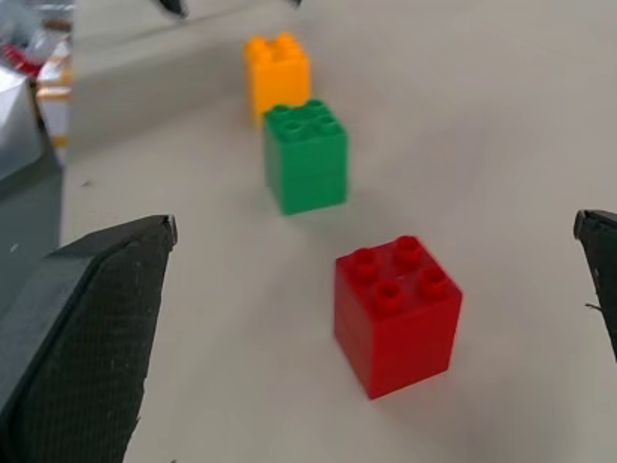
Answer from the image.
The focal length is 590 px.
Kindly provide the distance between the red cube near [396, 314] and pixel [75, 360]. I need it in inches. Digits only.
4.8
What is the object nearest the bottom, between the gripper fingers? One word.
Block
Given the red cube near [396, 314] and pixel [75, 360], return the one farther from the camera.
red cube near [396, 314]
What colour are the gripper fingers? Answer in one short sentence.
The gripper fingers are black.
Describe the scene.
Three toy building blocks, one red, one green and one orange-yellow, stand on a pale surface in a loose diagonal line. Dark gripper fingers show at the left and right edges. Some blurry clutter, including a grey object, is at the upper left.
